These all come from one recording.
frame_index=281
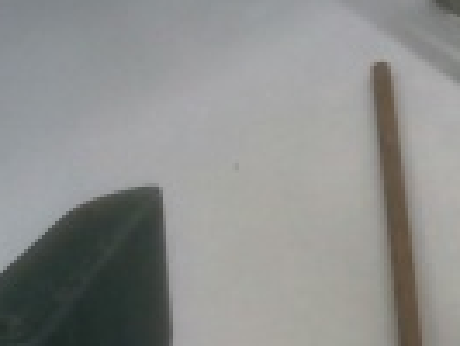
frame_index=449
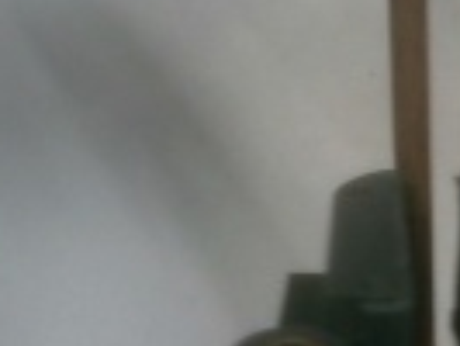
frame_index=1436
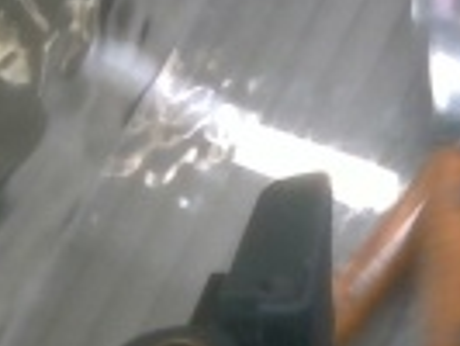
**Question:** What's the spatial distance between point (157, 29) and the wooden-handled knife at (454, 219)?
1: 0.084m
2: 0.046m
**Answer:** 1

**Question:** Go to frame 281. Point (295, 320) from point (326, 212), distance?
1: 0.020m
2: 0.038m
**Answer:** 2

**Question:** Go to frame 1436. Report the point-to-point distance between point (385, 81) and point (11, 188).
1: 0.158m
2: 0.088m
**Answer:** 2

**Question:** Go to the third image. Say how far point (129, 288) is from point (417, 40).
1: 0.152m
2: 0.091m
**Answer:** 2

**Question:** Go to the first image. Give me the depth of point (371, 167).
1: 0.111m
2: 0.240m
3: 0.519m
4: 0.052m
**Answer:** 2

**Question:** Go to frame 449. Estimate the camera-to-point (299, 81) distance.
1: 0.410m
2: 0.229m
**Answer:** 2

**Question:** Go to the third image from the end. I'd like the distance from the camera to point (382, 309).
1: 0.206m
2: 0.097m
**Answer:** 1

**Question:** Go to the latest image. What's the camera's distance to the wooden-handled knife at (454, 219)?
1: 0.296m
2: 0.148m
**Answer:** 2

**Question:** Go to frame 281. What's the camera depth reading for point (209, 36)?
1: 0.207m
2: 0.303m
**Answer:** 2

